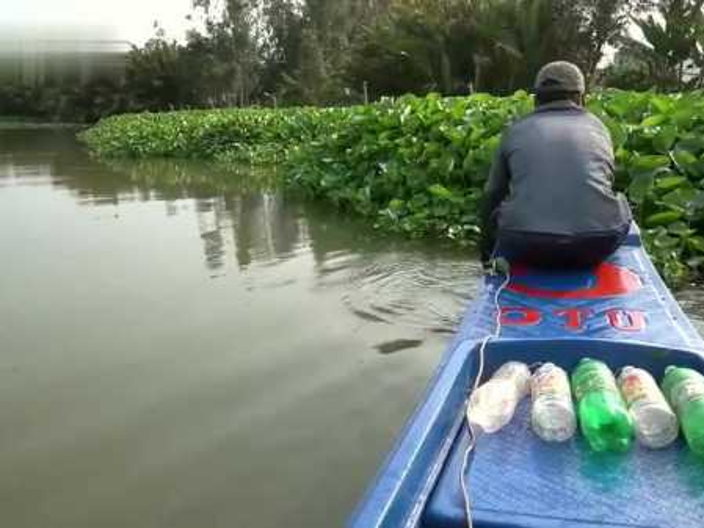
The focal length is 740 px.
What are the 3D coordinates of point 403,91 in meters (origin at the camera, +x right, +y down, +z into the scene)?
(1.66, -5.54, 23.58)

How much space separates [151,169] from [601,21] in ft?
43.7

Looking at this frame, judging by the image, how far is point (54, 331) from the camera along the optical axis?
13.9 feet

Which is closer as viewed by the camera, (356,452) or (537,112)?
(356,452)

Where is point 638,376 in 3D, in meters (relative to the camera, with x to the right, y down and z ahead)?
(0.81, 0.32, 2.05)

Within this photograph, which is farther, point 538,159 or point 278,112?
point 278,112

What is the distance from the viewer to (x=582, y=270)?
3.43m

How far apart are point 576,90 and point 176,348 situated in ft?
7.96

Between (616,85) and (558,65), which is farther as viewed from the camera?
(616,85)

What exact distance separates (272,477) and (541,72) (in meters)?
2.34

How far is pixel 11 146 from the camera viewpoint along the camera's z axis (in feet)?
78.7

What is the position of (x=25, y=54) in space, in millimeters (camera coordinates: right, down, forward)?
(-6589, -4248, 15034)

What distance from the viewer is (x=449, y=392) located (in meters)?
1.99

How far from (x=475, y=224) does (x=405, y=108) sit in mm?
2620

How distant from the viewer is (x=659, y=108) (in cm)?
605

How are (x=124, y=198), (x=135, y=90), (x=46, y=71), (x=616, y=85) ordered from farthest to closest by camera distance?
1. (x=135, y=90)
2. (x=616, y=85)
3. (x=46, y=71)
4. (x=124, y=198)

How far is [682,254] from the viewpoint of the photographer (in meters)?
5.15

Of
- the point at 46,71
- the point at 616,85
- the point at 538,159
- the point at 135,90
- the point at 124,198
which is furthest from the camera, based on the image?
the point at 135,90

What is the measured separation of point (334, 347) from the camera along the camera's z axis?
153 inches

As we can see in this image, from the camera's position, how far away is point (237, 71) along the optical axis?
35.2 m

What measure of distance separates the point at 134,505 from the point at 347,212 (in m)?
6.23

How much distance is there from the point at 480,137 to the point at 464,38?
52.0ft

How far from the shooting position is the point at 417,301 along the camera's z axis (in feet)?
15.2
